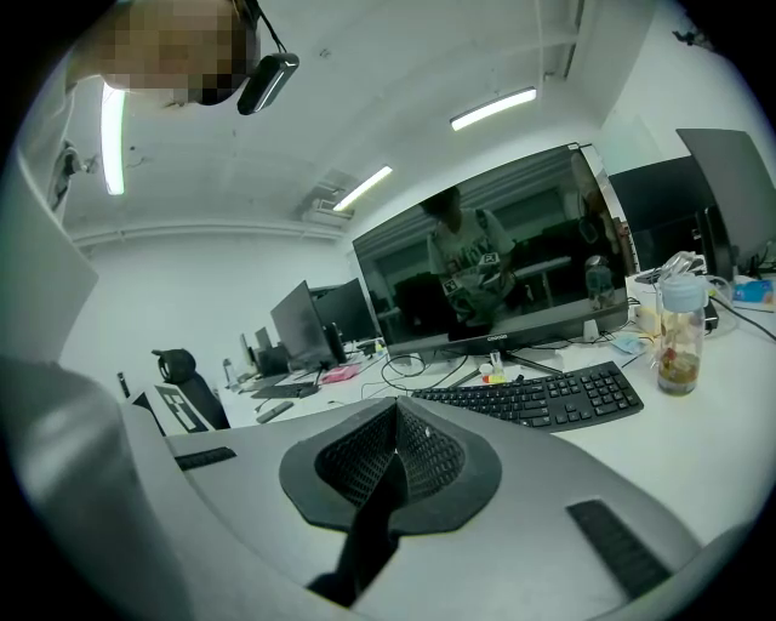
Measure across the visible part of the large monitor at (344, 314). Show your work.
True span ≈ 34.8 cm
Edges: (336, 289), (353, 340)
Apparent span = sqrt((353 - 336)^2 + (340 - 289)^2) = 54 px
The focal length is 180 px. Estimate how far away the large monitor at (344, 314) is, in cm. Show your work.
Distance from the camera = focal length * true span / apparent span = 180 * 34.8 / 54 = 116.0 cm
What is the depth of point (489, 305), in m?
0.370
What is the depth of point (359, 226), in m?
3.518
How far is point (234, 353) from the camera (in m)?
2.063
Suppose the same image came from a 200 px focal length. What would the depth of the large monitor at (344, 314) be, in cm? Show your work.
Distance from the camera = focal length * true span / apparent span = 200 * 34.8 / 54 = 128.9 cm
